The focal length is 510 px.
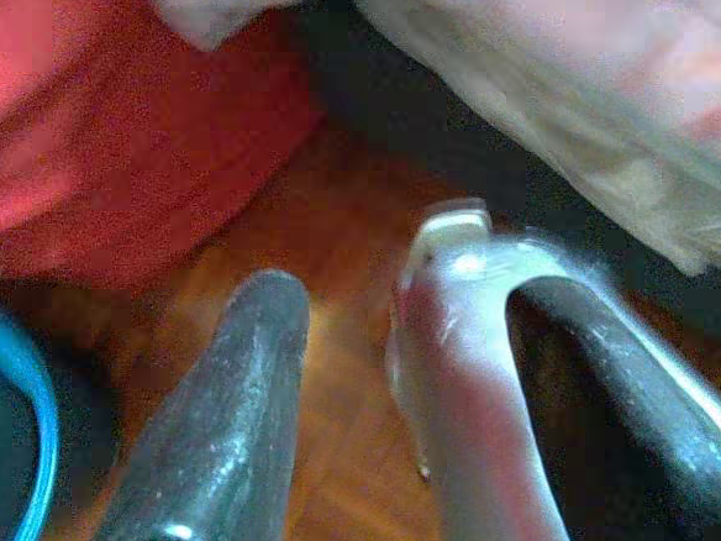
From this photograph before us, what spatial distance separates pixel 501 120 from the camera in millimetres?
375

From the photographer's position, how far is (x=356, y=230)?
0.584 metres

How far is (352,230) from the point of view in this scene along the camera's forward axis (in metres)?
0.584

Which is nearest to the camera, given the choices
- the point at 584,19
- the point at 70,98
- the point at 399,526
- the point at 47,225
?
the point at 584,19

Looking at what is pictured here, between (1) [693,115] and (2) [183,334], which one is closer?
(1) [693,115]

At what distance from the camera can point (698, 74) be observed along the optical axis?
0.212m

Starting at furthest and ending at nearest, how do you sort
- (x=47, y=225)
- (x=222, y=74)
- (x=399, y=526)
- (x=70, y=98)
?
1. (x=399, y=526)
2. (x=222, y=74)
3. (x=47, y=225)
4. (x=70, y=98)

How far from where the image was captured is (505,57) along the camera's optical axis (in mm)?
306

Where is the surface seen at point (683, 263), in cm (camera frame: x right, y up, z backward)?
(25.6, 0.5, -38.9)

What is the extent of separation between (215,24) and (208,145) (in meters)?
0.115

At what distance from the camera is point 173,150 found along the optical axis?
1.328 ft

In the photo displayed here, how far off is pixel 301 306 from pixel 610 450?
0.052 metres

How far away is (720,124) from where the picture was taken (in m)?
0.221

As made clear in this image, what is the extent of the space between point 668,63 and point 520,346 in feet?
0.633

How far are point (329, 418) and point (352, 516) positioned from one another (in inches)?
4.47

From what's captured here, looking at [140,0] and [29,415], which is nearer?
[140,0]

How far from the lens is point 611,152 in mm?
328

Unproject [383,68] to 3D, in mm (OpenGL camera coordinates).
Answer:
(18, 163, -403)

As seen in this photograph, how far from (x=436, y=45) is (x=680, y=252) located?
0.799ft

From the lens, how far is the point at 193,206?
0.484 meters

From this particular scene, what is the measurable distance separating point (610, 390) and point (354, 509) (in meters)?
0.565

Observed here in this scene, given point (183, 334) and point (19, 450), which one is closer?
point (19, 450)

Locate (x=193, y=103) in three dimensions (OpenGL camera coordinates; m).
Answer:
(-0.131, 0.131, -0.392)
